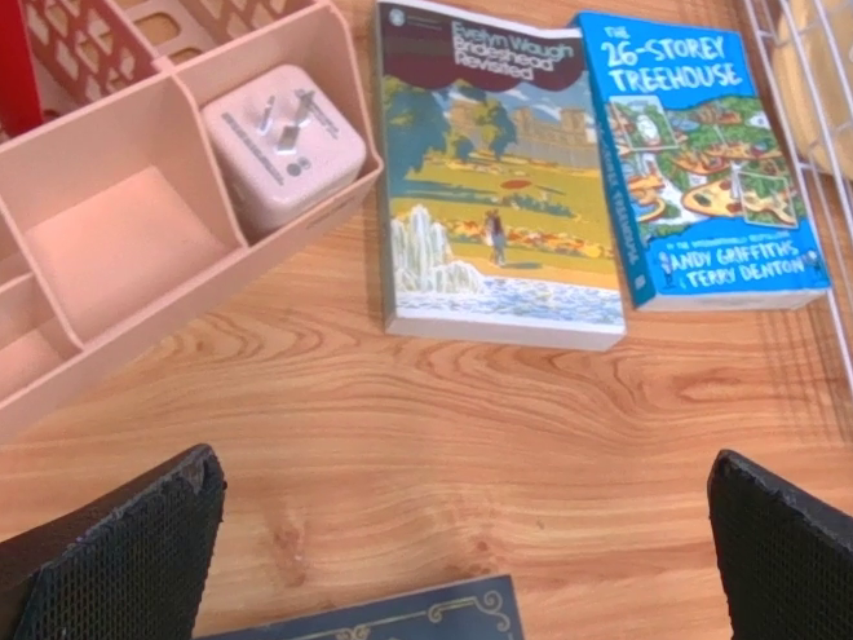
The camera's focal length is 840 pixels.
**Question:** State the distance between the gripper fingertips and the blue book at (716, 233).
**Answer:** 15.6 in

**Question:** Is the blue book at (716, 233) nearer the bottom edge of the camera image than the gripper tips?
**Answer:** no

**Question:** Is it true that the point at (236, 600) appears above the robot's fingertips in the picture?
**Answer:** no

